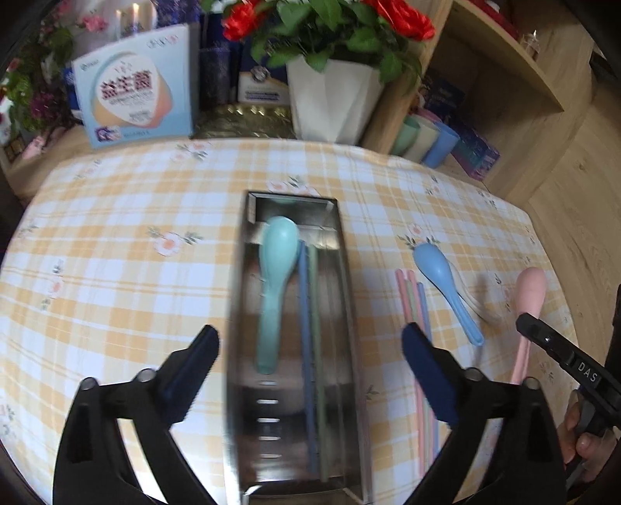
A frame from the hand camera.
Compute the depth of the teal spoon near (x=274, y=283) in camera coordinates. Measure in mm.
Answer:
204 millimetres
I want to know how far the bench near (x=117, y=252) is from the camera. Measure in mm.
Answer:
202 millimetres
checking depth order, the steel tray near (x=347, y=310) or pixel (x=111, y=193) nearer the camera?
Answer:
The steel tray near (x=347, y=310)
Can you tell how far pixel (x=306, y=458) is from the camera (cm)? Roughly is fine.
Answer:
14 centimetres
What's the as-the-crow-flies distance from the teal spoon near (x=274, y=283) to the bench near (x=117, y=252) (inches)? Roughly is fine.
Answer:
7 inches
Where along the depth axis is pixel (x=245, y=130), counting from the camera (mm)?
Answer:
421 millimetres
